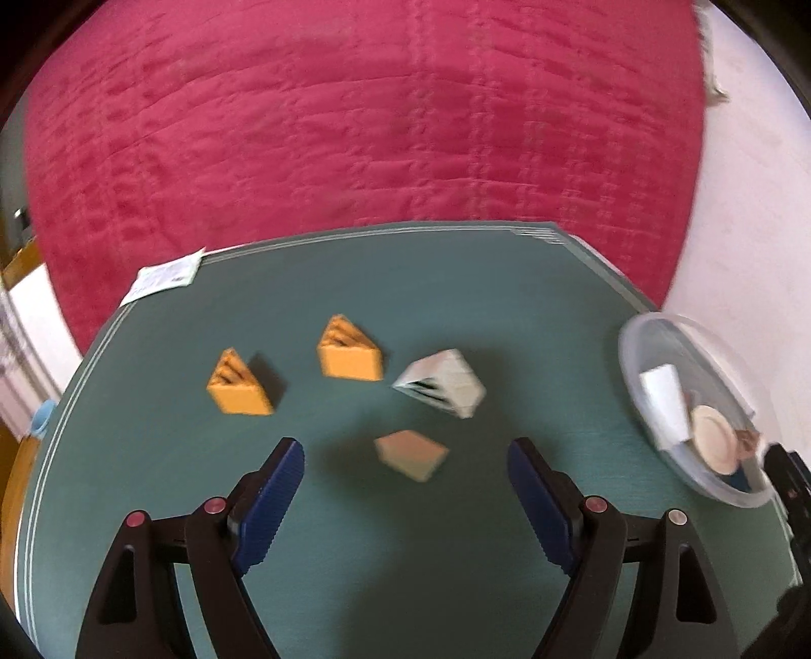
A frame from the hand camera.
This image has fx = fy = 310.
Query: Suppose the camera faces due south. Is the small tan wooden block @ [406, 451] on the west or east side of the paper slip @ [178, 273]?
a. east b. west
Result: b
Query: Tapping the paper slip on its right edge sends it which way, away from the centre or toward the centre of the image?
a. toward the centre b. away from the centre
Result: b
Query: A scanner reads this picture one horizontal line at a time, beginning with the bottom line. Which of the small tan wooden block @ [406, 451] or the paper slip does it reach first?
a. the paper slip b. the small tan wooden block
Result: b
